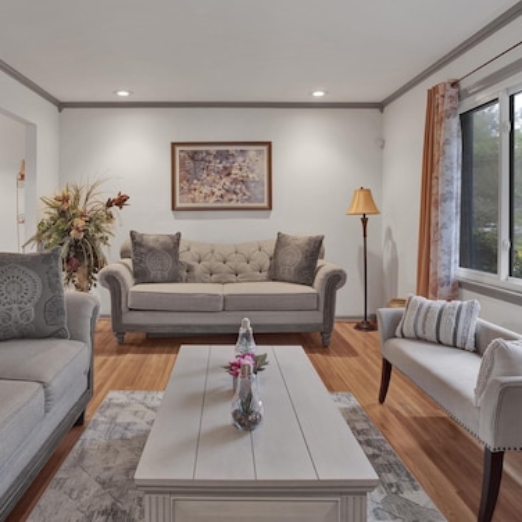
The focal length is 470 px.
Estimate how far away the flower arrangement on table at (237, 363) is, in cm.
185.7
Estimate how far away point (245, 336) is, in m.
2.344
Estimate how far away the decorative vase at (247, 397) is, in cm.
167.8
